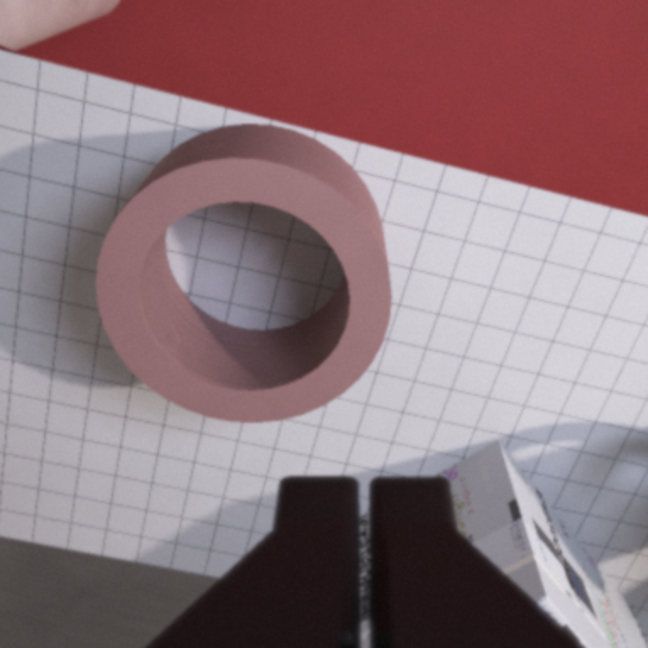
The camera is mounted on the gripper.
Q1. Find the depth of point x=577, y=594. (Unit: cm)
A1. 32.2 cm.

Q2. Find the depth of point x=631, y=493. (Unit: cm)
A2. 37.5 cm.

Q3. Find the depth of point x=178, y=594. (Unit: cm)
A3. 41.3 cm.

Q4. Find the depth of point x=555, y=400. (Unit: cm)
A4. 35.0 cm.

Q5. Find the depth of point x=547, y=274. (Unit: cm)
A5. 32.0 cm.

